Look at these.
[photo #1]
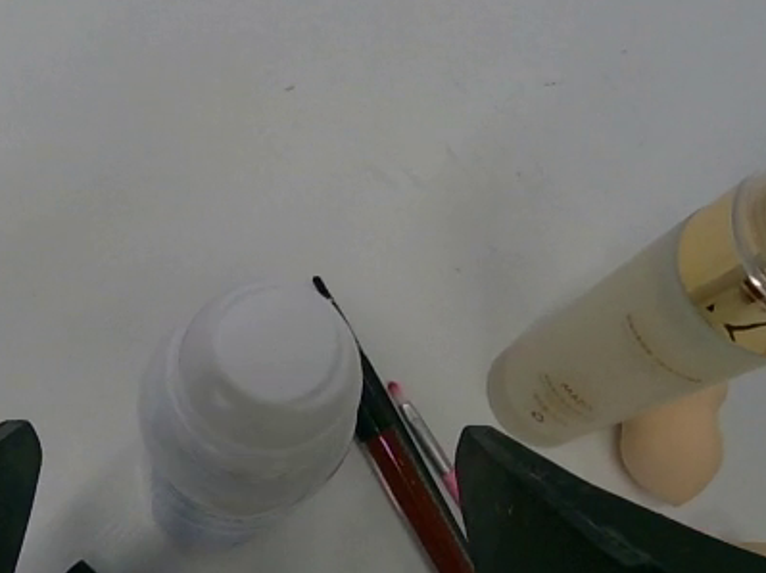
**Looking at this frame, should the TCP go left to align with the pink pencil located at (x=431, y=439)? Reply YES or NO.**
NO

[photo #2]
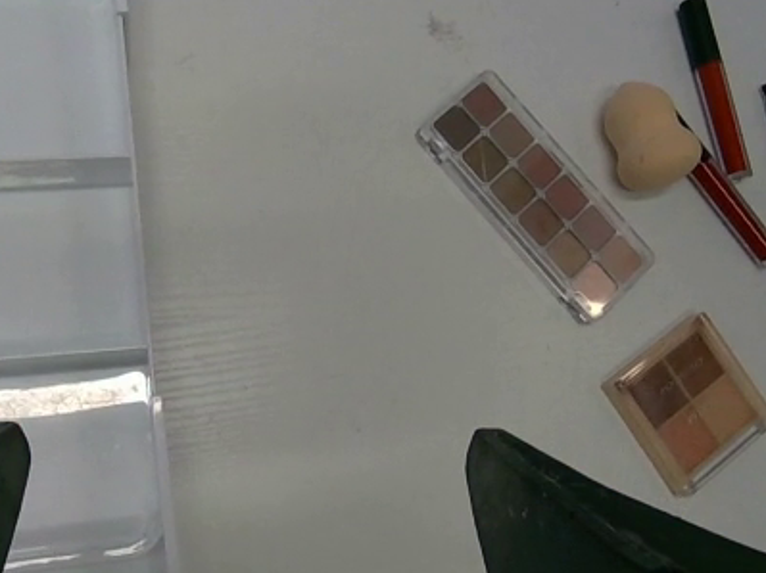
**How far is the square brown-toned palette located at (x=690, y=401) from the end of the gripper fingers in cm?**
30.5 cm

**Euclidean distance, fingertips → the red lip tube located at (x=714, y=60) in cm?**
38.7 cm

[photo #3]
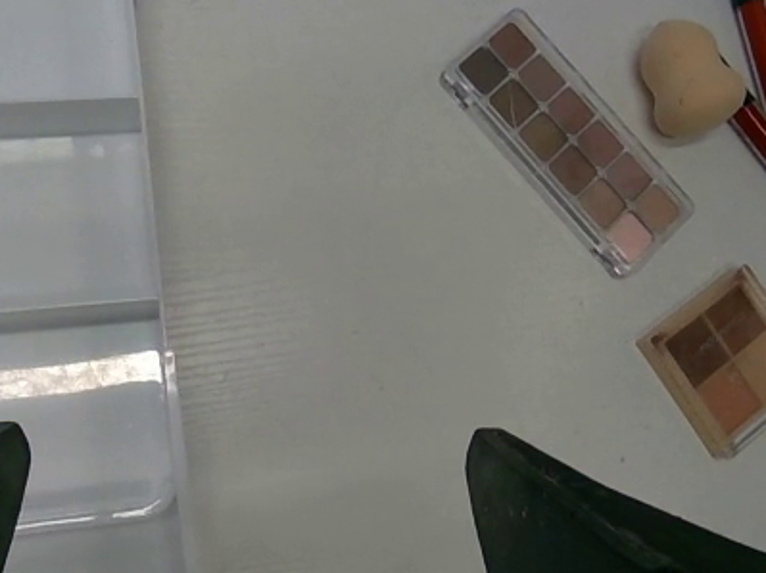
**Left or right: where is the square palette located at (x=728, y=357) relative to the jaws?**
right

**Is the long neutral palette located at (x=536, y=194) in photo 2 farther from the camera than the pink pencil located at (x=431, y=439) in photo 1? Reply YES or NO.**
YES

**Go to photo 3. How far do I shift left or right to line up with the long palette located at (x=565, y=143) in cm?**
right by 14.1 cm

